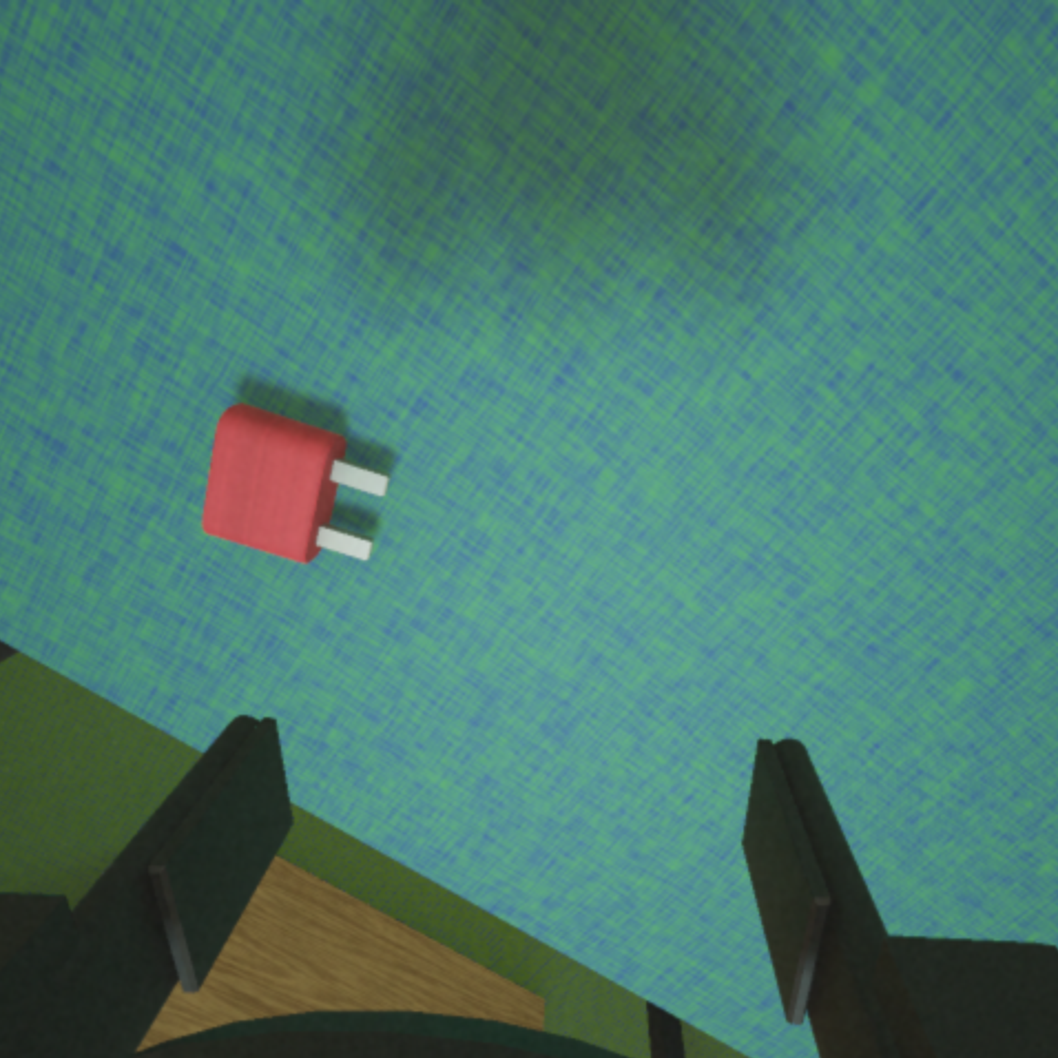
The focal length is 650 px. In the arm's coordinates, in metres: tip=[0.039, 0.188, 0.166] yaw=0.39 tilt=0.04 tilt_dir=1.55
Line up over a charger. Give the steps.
Charger: at (282, 485)
Where the gripper would land: (554, 529)
Gap right in the image ≈ -0.078 m
Gap up in the image ≈ 0.017 m
Image right, in the arm's axes = (cos(yaw), sin(yaw)) = (cos(0.39), sin(0.39)) = (0.925, 0.380)
Image up, in the arm's axes = (-sin(yaw), cos(yaw)) = (-0.380, 0.925)
Move = gap right * image right + gap up * image up = -0.078 * (0.925, 0.380) + 0.017 * (-0.380, 0.925) = (-0.079, -0.014) m
Goal = tip + move = (0.039, 0.188) + (-0.079, -0.014) = (-0.040, 0.174) m
Distance to move = sqrt((-0.079)^2 + (-0.014)^2) = 0.080 m
Lined up before the move (within 0.02 m)? 0.080 >= 0.02, so no
